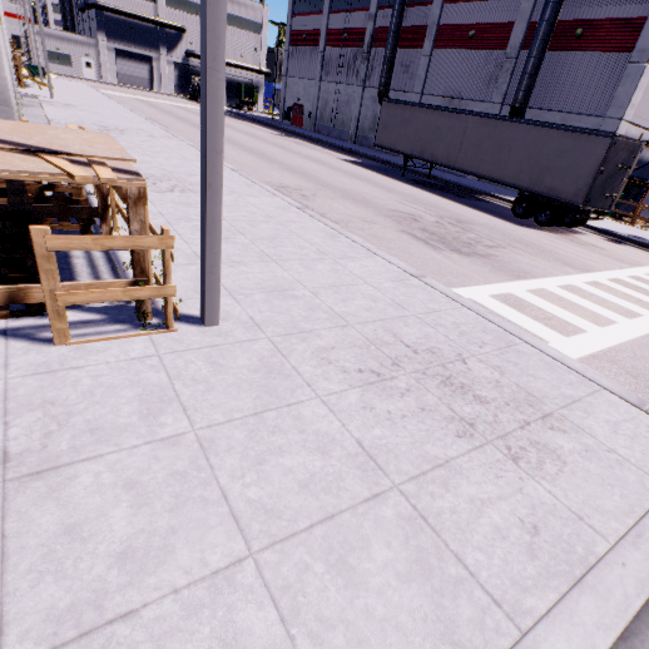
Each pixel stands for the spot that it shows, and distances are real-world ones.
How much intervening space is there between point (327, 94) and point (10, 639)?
49.0 meters

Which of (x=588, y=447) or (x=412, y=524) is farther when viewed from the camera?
(x=588, y=447)

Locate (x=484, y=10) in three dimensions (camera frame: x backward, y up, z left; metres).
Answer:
(-27.51, 21.13, -10.87)

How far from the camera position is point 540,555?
2.80m

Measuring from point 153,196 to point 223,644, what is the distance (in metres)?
9.94

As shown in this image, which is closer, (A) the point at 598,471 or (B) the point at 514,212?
(A) the point at 598,471

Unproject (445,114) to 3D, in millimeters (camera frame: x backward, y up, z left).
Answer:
(-21996, 11359, -6634)

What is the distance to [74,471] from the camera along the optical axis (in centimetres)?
295

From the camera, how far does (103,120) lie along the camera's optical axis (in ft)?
69.6

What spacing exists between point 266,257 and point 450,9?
32.6m

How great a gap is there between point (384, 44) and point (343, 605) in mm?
42674

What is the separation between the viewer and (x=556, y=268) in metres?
11.5

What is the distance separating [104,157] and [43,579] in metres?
4.05

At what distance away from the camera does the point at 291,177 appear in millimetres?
17733

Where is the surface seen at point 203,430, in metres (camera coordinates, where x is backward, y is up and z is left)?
(-3.48, -0.92, 1.03)

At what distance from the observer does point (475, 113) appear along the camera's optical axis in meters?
20.4

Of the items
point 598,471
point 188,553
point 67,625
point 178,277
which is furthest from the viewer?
point 178,277

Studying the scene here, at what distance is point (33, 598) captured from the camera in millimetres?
2210

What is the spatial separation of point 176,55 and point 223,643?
79977 mm

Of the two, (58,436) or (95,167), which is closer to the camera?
(58,436)

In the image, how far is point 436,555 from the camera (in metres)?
2.70

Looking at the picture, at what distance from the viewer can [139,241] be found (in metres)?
4.17

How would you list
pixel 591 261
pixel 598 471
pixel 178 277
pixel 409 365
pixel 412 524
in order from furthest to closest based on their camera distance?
pixel 591 261 > pixel 178 277 > pixel 409 365 > pixel 598 471 > pixel 412 524
